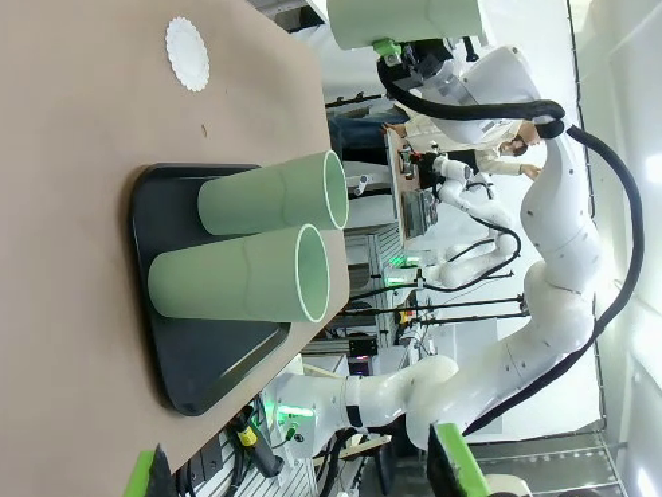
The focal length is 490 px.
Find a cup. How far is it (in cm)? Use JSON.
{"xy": [298, 191], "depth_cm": 47.9}
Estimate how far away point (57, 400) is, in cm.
32.9
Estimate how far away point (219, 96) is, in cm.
64.7
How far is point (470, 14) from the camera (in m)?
0.43
